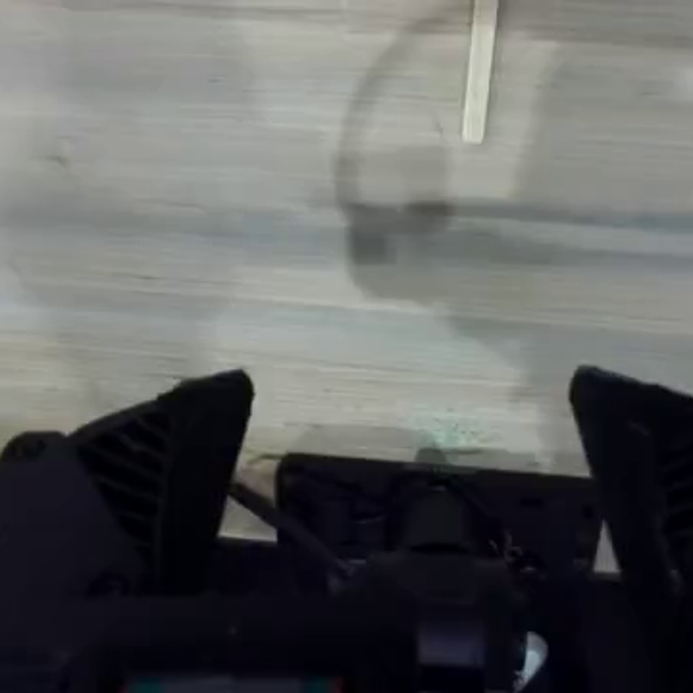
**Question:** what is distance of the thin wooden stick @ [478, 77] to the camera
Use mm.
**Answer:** 345 mm

